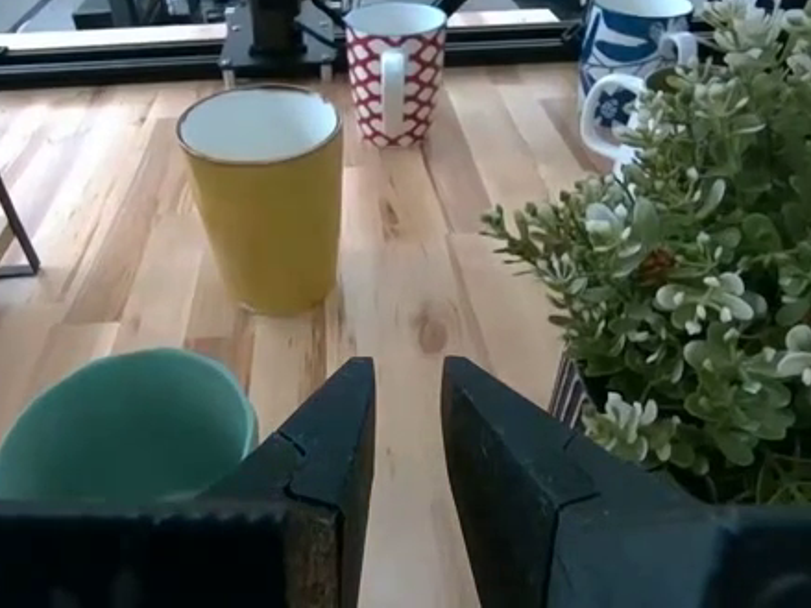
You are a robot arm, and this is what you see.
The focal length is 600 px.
Question: Is the handle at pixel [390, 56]'s center x pixel coordinate less than the teal mug at pixel [137, 433]'s?
(1) no
(2) yes
Answer: (1) no

Question: In a nearest-first ordering of the handle and the teal mug at pixel [137, 433] by distance from the camera, would placing the teal mug at pixel [137, 433] first be wrong or correct?
(1) correct
(2) wrong
Answer: (1) correct

Question: Were both items moved onto the same ray from the camera without changing their distances, which would be the occluder, the handle or the teal mug at pixel [137, 433]?
(1) the teal mug
(2) the handle
Answer: (1) the teal mug

Question: Suppose the handle gets carried past the yellow-patterned mug at pixel [259, 130] to its far side. Would it go right or left across the image?
(1) right
(2) left
Answer: (2) left

Question: If the arm was aimed at the yellow-patterned mug at pixel [259, 130] but stopped at the teal mug at pixel [137, 433], on which side of its target did it miss, right or left?
(1) right
(2) left
Answer: (2) left

